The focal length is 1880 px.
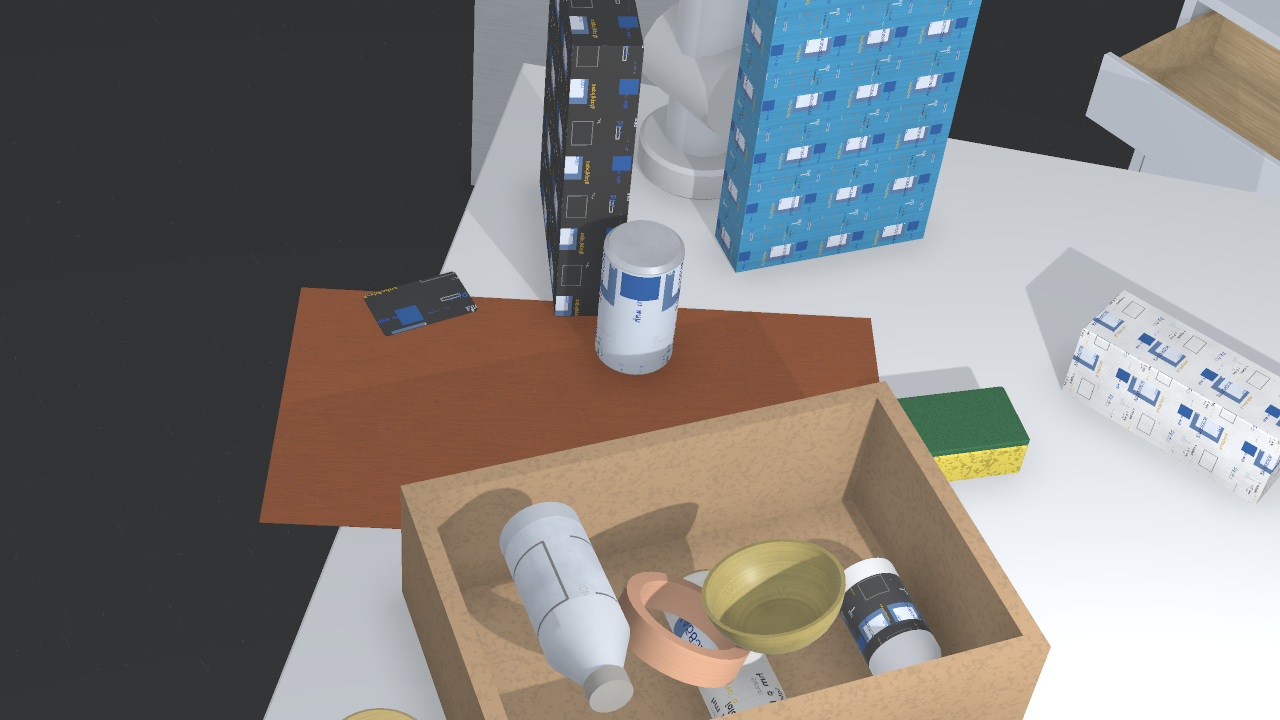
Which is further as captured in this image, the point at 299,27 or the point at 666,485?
the point at 299,27

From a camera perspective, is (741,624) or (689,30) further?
(689,30)

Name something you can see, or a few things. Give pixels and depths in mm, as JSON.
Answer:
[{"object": "bottle", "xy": [569, 601], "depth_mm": 1231}, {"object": "box", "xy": [587, 140], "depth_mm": 1492}]

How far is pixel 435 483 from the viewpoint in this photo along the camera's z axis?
1.323m

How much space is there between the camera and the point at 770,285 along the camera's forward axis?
1679 millimetres

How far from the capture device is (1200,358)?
1.546 m

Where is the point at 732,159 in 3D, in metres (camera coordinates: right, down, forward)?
(0.081, -0.175, 1.641)

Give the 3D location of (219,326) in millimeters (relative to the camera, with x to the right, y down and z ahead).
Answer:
(-627, -50, 2798)

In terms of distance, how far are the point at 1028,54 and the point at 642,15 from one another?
0.991 m

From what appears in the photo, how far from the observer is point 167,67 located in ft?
10.608

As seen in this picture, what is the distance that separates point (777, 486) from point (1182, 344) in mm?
374

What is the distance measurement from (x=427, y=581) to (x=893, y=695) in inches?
12.79

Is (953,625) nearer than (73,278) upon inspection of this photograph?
Yes

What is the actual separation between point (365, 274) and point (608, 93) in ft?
4.917

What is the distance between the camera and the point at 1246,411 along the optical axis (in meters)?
1.506

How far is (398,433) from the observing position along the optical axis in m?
1.516

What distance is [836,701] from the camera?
1.219 meters

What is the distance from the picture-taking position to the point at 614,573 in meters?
1.428
